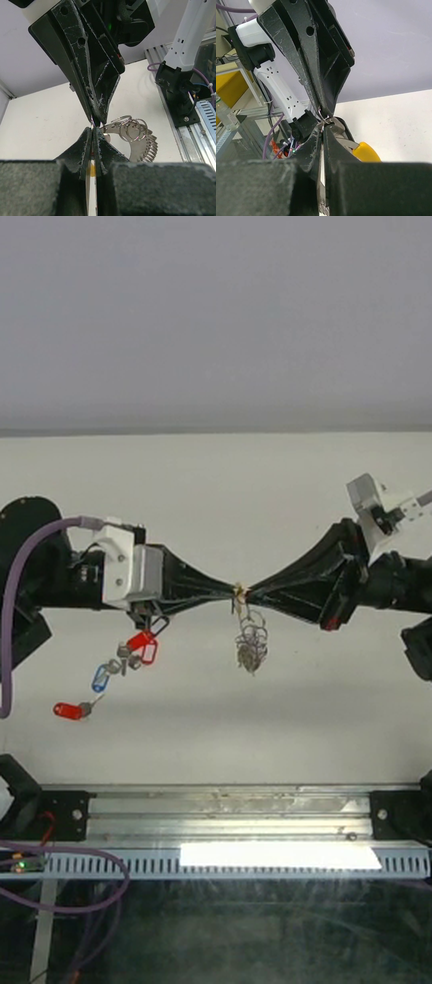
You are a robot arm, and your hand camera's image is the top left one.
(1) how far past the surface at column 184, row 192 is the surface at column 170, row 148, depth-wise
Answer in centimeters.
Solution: 46.4
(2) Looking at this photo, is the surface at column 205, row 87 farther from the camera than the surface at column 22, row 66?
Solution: No.
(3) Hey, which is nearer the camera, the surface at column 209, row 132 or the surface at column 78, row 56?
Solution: surface at column 78, row 56
